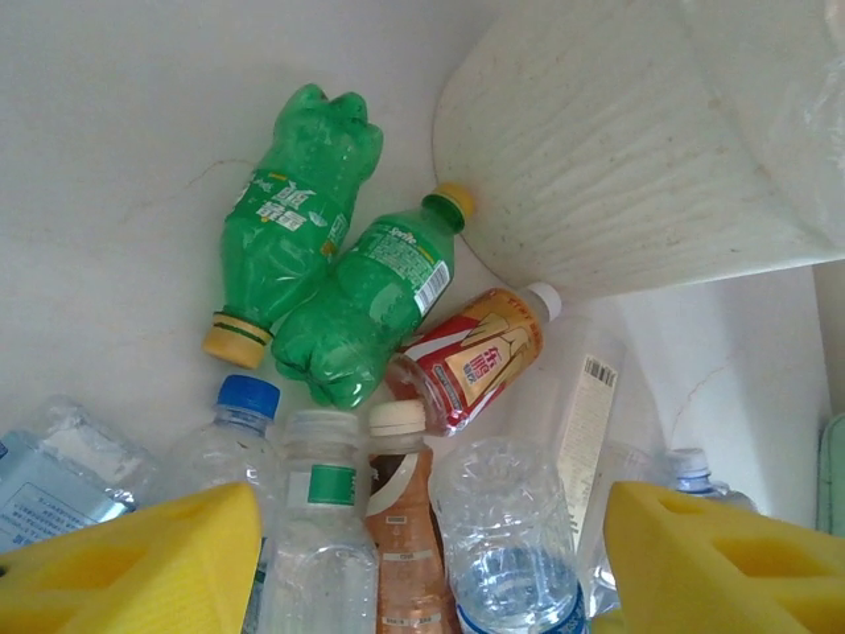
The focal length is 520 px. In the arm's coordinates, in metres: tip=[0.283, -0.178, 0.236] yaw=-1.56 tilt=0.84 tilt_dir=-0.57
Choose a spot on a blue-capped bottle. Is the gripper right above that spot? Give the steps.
Blue-capped bottle: pixel (230, 449)
Where the gripper would land: (233, 464)
Offset right in the picture: about -0.001 m
Offset up in the picture: about 0.007 m
Picture right, in the arm's axes = (cos(yaw), sin(yaw)) = (cos(-1.56), sin(-1.56)) = (0.011, -1.000)
Picture up, in the arm's axes = (-sin(yaw), cos(yaw)) = (1.000, 0.011)
Move = offset right * picture right + offset up * picture up = -0.001 * (0.011, -1.000) + 0.007 * (1.000, 0.011) = (0.007, 0.001) m
Goal = tip + move = (0.283, -0.178) + (0.007, 0.001) = (0.290, -0.177) m
Length of the move = sqrt(0.007^2 + 0.001^2) = 0.007 m
Lined up (within 0.02 m)? 0.007 < 0.02, so yes
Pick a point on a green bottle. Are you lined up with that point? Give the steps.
Green bottle: pixel (285, 227)
Where the gripper would land: (233, 464)
Offset right in the picture: about 0.013 m
Offset up in the picture: about 0.115 m
Picture right, in the arm's axes = (cos(yaw), sin(yaw)) = (cos(-1.56), sin(-1.56)) = (0.011, -1.000)
Picture up, in the arm's axes = (-sin(yaw), cos(yaw)) = (1.000, 0.011)
Move = offset right * picture right + offset up * picture up = 0.013 * (0.011, -1.000) + 0.115 * (1.000, 0.011) = (0.115, -0.012) m
Goal = tip + move = (0.283, -0.178) + (0.115, -0.012) = (0.398, -0.190) m
Length of the move = sqrt(0.115^2 + (-0.012)^2) = 0.116 m
Lined up (within 0.02 m)? 0.116 >= 0.02, so no
